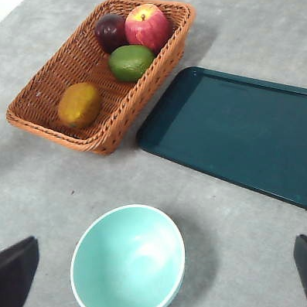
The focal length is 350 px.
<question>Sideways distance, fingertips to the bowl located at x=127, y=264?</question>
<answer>Looks like 4.4 centimetres left.</answer>
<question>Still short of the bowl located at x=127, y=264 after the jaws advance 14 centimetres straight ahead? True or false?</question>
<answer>True.</answer>
